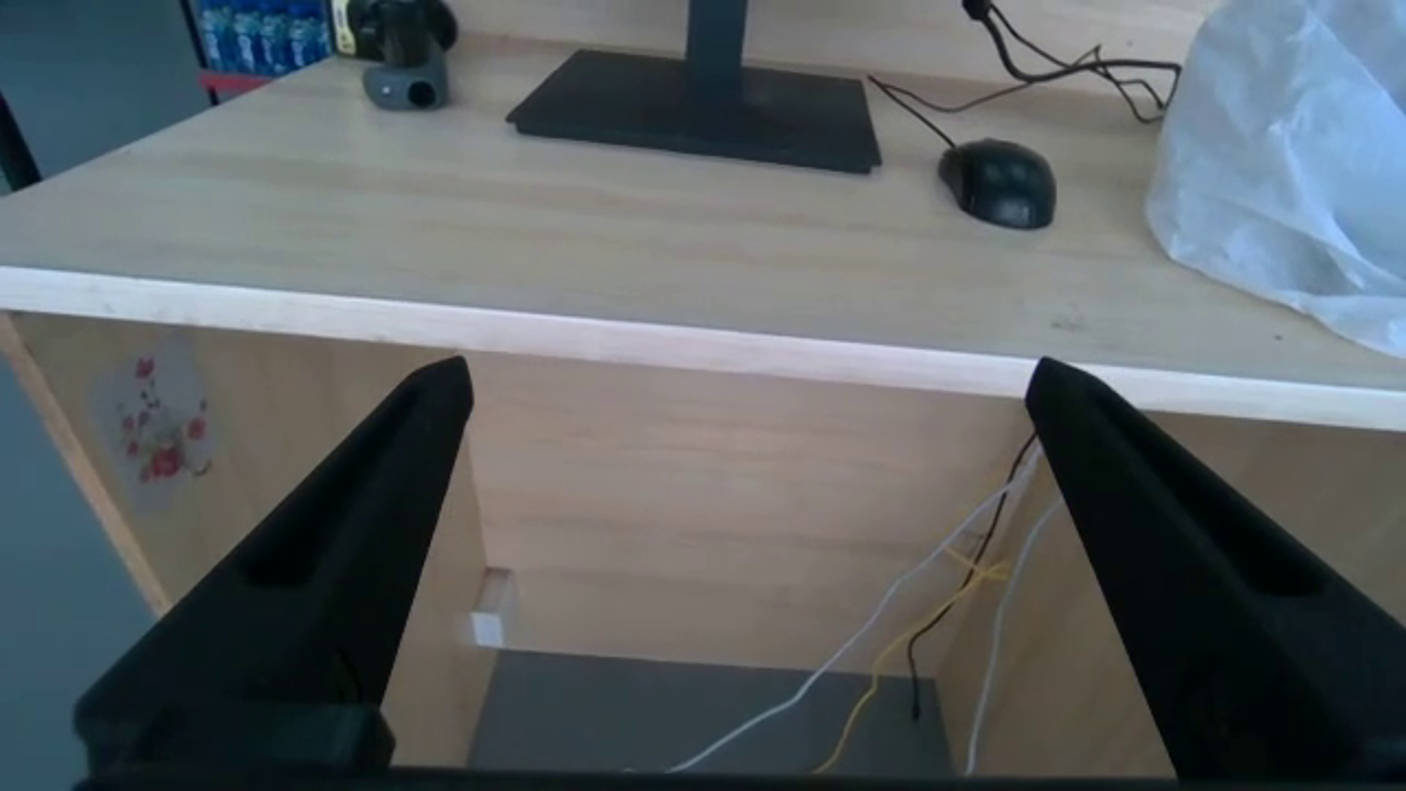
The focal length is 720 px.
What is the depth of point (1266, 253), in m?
0.32
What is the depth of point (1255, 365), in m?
0.28
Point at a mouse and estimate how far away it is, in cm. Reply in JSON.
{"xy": [998, 176], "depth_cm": 36.8}
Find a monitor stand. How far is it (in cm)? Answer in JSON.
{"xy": [695, 106], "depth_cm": 45.6}
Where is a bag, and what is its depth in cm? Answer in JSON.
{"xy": [1277, 198], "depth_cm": 30.7}
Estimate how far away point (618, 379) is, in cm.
81.5
